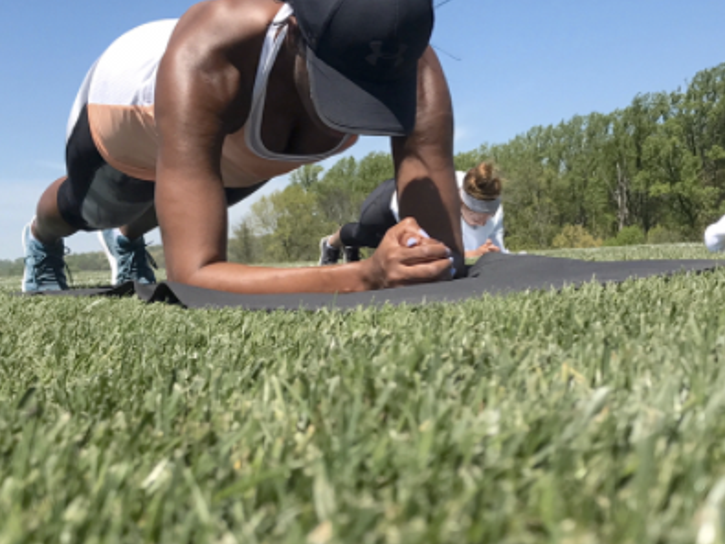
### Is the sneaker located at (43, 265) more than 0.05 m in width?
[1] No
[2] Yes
[2]

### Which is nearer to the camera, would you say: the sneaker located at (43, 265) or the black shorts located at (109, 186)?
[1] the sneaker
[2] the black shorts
[2]

